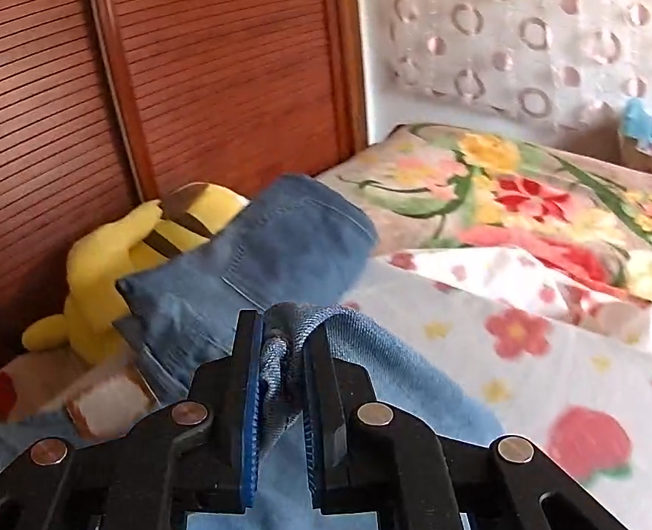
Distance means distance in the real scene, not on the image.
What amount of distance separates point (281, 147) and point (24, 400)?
0.91 meters

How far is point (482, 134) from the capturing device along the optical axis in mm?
1461

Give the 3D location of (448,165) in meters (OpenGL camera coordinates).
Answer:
(0.351, 0.274, -1.275)

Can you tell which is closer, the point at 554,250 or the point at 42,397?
the point at 42,397

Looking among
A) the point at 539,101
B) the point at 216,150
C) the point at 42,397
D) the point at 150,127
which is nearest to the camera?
the point at 42,397

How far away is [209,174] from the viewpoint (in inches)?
41.84

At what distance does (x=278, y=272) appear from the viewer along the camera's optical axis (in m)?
0.49

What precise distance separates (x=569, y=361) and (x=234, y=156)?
91.7 centimetres

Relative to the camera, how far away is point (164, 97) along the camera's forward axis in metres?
0.89

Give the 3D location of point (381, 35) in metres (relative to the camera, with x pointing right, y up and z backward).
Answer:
(0.305, 1.151, -2.165)

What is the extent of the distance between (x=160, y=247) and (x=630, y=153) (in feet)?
5.69

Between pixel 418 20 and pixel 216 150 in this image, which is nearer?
pixel 216 150

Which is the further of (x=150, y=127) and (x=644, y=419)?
(x=150, y=127)

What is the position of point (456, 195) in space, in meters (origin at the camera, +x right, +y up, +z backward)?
(0.331, 0.170, -1.145)

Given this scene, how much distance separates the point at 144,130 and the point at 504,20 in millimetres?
1671

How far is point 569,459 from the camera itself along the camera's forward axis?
325 millimetres

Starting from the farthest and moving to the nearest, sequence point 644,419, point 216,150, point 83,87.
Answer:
point 216,150
point 83,87
point 644,419

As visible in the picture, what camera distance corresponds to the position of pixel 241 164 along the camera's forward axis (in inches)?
44.73

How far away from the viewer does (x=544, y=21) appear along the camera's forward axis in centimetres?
165.6

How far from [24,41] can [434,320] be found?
779 mm

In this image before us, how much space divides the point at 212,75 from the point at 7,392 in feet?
2.58

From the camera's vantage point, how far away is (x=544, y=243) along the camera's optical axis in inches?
37.35

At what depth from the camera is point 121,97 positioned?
0.80 m
